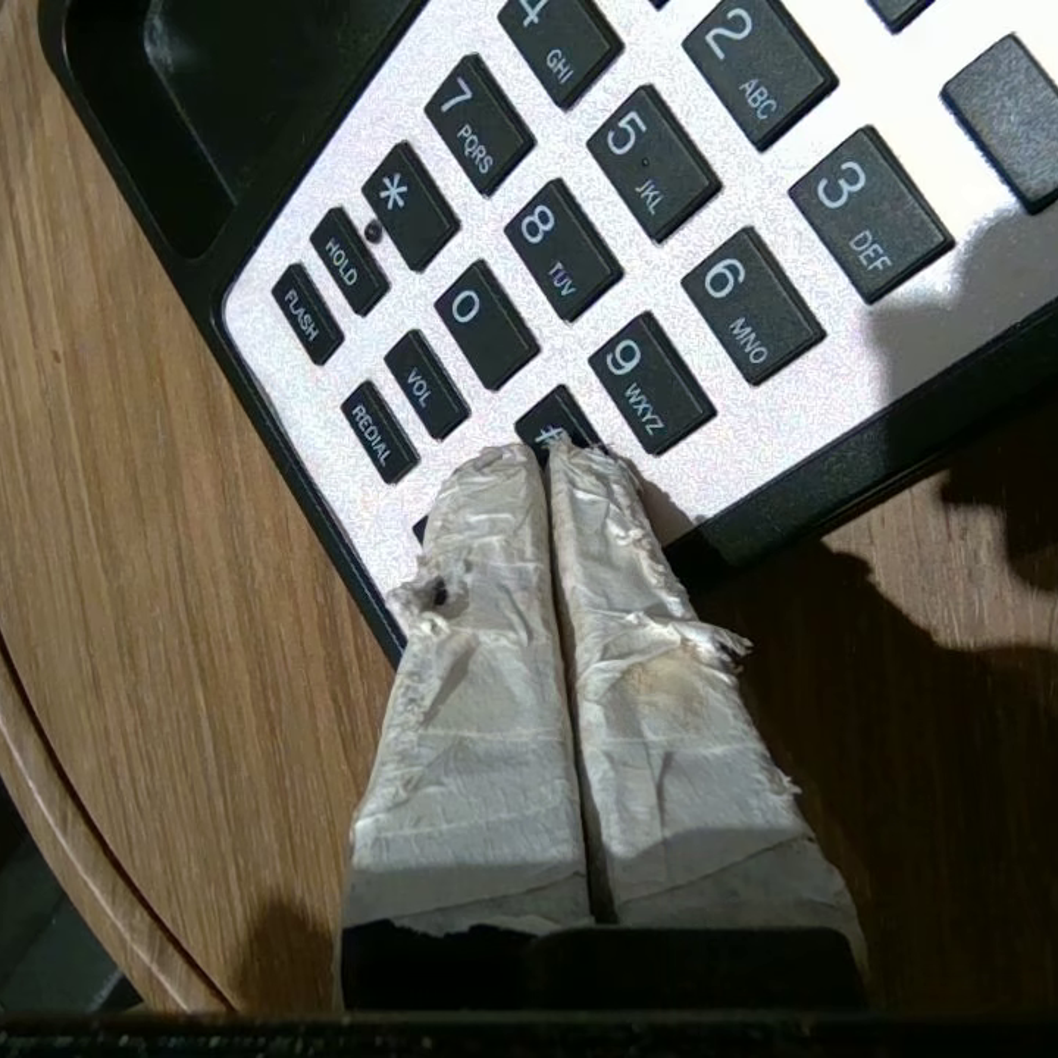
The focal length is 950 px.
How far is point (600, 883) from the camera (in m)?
0.07
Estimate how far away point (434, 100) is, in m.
0.12
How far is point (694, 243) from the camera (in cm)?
10.6
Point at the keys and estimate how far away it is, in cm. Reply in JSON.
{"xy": [647, 162], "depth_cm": 10.7}
